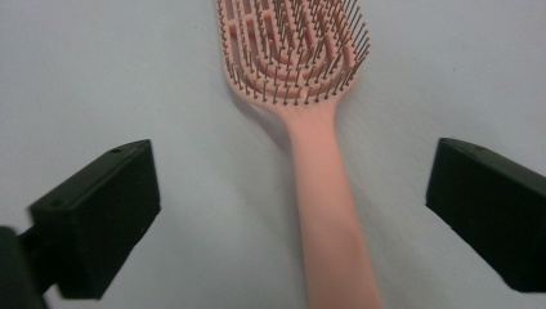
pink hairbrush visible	YES
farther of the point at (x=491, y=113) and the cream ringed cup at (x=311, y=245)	not in frame
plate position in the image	not in frame
